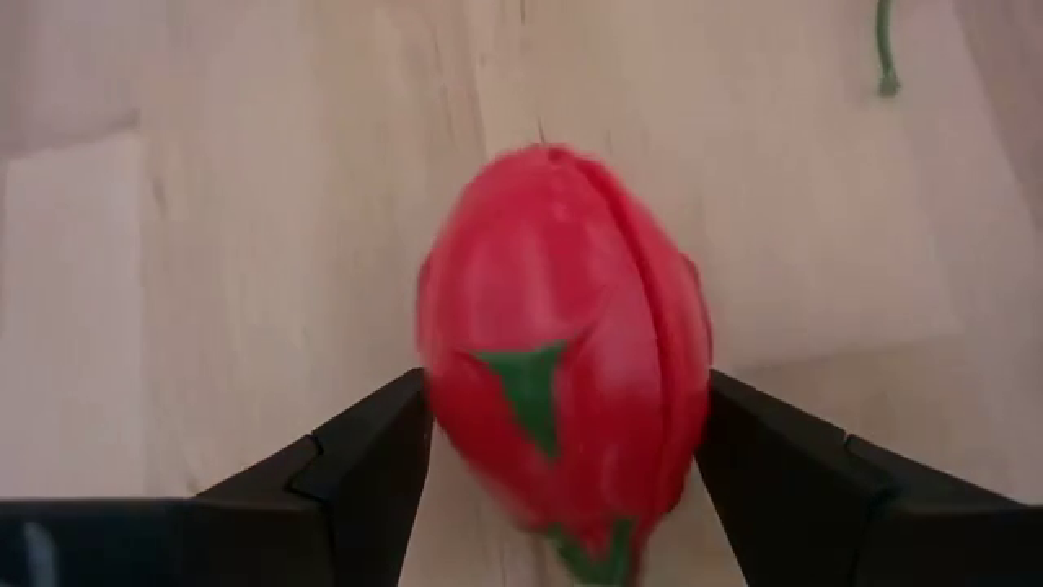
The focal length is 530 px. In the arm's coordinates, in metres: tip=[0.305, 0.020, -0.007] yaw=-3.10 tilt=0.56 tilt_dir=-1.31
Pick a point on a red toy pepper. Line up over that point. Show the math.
Red toy pepper: at (564, 353)
Where the gripper would land: (571, 387)
Offset right in the image ~ 0.001 m
Offset up in the image ~ 0.004 m
Image right, in the arm's axes = (cos(yaw), sin(yaw)) = (cos(-3.10), sin(-3.10)) = (-0.999, -0.042)
Image up, in the arm's axes = (-sin(yaw), cos(yaw)) = (0.042, -0.999)
Move = offset right * image right + offset up * image up = 0.001 * (-0.999, -0.042) + 0.004 * (0.042, -0.999) = (-0.001, -0.004) m
Target = tip + move = (0.305, 0.020) + (-0.001, -0.004) = (0.304, 0.016) m
Length of the move = sqrt((-0.001)**2 + (-0.004)**2) = 0.004 m
Lined up before moving (within 0.02 m)? 0.004 < 0.02, so yes
